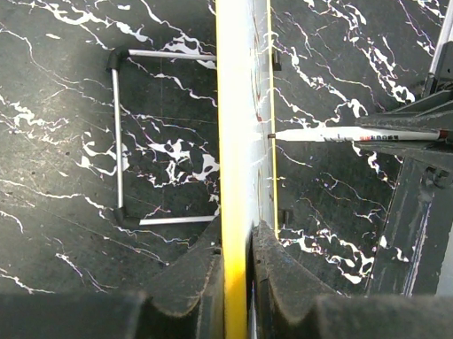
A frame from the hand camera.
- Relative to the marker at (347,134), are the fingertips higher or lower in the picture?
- Lower
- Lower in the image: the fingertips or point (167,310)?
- Point (167,310)
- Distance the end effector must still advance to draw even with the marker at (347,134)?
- 11.6 cm
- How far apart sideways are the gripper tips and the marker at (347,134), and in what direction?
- Right 7.4 cm
